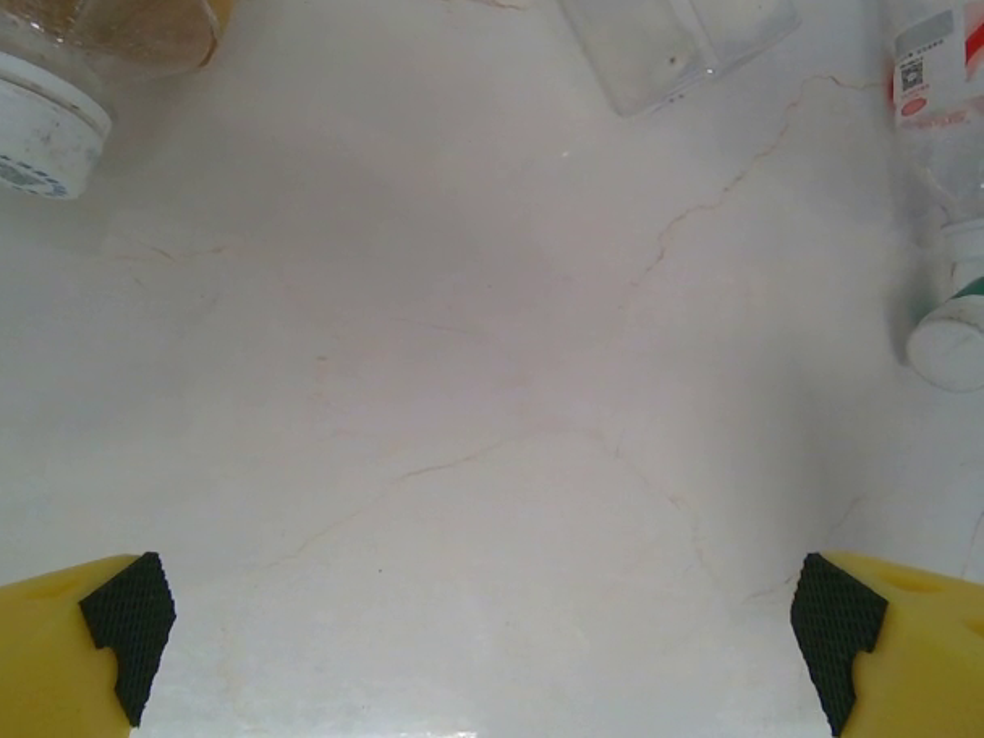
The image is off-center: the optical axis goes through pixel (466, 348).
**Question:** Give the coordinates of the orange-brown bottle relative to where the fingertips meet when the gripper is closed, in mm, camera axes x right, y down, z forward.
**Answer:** (-86, -98, 32)

